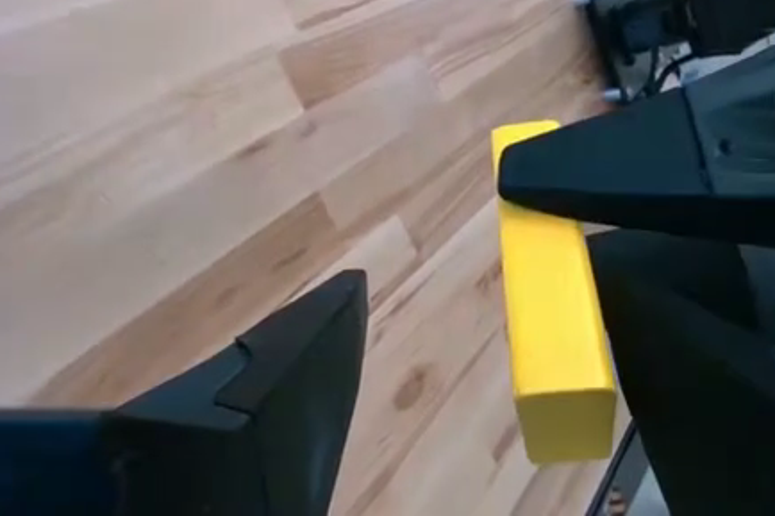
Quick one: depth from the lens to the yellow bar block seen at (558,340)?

~0.090 m

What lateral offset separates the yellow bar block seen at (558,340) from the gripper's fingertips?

0.008 m to the right

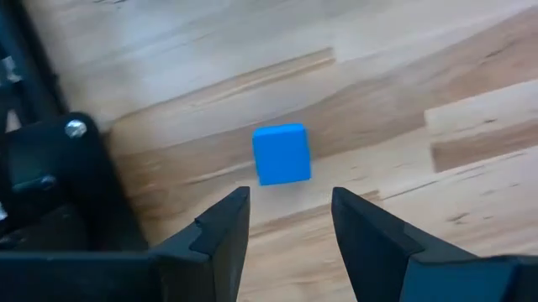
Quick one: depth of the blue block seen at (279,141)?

~0.151 m

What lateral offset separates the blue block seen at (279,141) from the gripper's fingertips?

0.005 m to the left

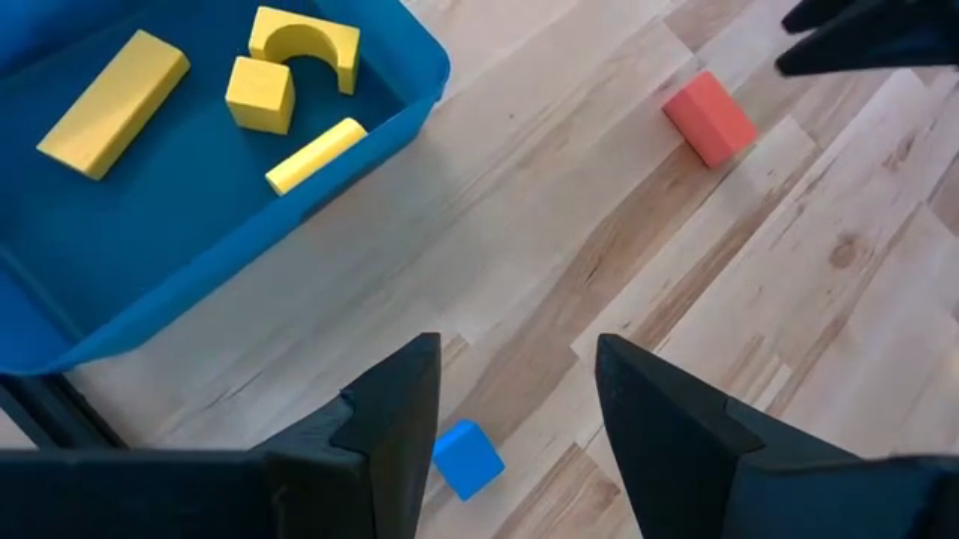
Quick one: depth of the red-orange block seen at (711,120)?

~0.347 m

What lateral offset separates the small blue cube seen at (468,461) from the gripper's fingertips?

0.018 m to the left

